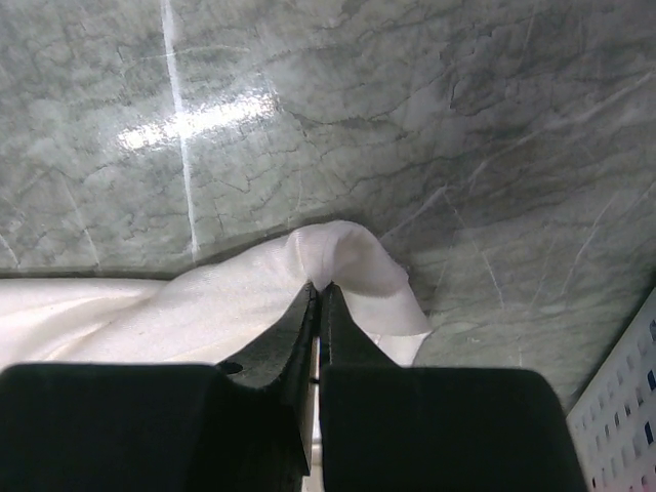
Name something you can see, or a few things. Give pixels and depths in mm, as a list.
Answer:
- cream cloth (205, 308): 165 mm

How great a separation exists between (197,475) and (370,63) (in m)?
0.102

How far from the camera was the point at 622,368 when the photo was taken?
161mm

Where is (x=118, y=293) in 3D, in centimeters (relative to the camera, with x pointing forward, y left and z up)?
(16.6, 9.0, -2.1)

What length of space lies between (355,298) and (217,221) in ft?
0.195

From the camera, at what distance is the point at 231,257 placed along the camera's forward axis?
0.512 feet

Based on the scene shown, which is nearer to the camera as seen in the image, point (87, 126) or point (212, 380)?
point (212, 380)

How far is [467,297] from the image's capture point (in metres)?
0.166

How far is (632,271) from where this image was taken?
15.3cm

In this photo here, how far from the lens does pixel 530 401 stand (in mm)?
32

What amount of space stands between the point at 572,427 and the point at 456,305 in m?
0.106

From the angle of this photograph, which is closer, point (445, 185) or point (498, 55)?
point (498, 55)

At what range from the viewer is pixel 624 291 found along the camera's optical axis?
0.526ft

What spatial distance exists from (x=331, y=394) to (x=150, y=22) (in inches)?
4.28

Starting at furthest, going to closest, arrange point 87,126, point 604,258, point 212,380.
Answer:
point 604,258, point 87,126, point 212,380

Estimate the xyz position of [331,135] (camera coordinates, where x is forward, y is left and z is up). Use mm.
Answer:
(121, 1, 32)

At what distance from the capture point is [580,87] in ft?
0.356

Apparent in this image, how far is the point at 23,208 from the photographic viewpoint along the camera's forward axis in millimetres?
144
